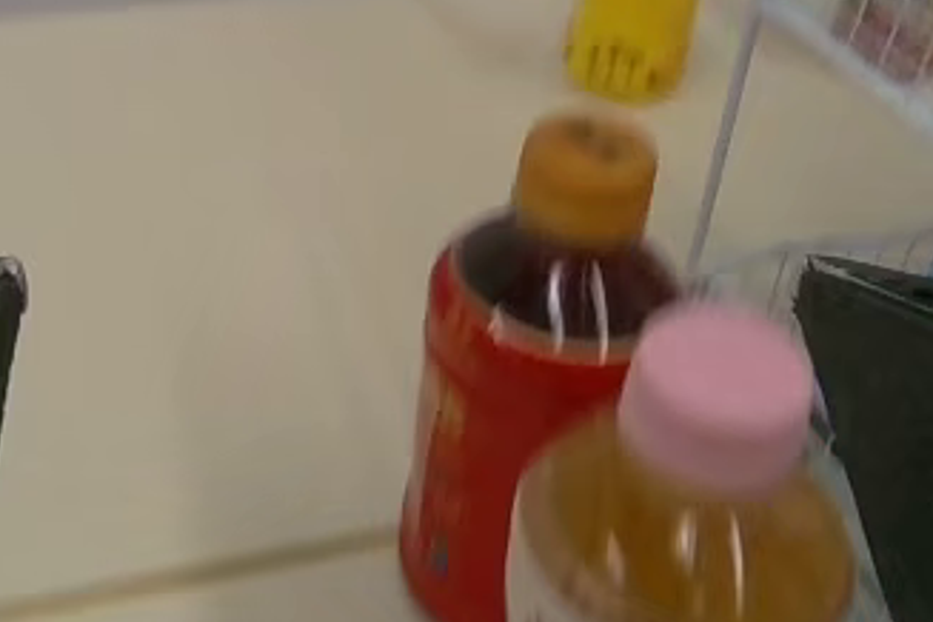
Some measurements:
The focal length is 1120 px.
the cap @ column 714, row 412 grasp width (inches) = 1.1
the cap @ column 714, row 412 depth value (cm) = 17.8
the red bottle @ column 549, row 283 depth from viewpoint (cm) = 25.0
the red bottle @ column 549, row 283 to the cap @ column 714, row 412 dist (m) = 0.074
